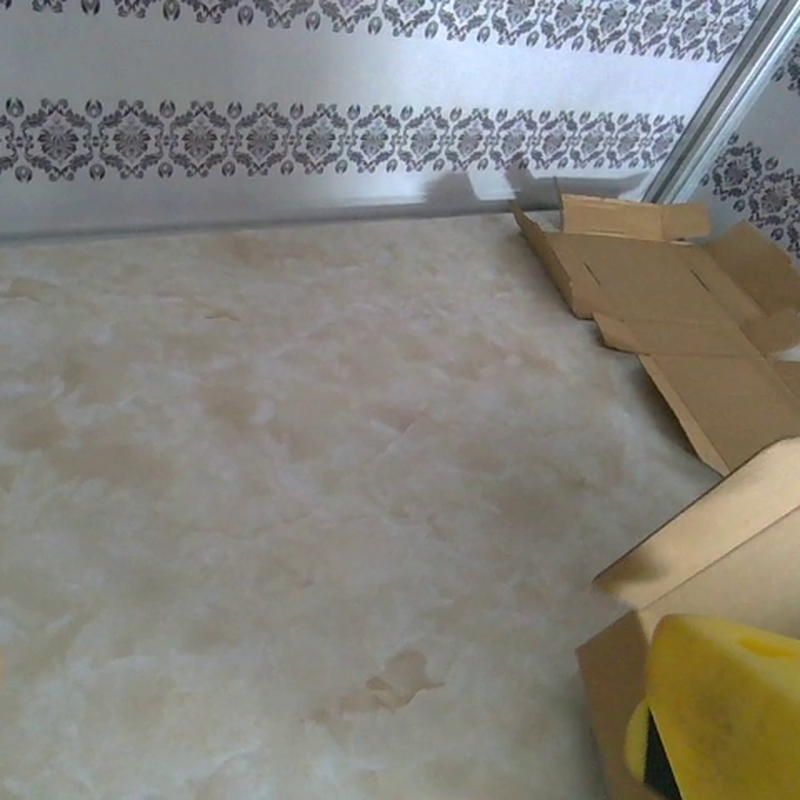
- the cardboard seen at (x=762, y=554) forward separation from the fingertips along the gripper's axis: 16 cm
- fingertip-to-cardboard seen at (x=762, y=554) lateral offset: Right: 20 cm
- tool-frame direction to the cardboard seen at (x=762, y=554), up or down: Down
